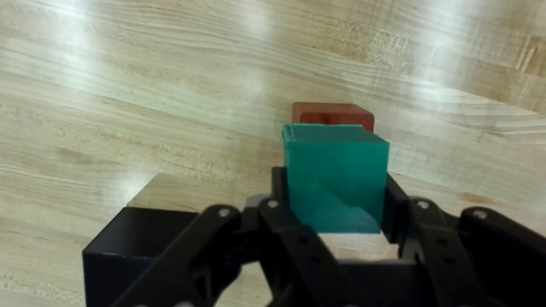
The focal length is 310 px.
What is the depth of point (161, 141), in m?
0.26
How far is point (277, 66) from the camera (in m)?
0.24
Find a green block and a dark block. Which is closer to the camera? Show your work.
Green block: pixel (336, 154), depth ≈ 14.0 cm
Dark block: pixel (141, 231), depth ≈ 24.1 cm
Comparison: 14.0 < 24.1
Answer: green block
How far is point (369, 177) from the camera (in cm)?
14.2
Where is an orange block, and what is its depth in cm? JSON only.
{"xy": [309, 112], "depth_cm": 20.9}
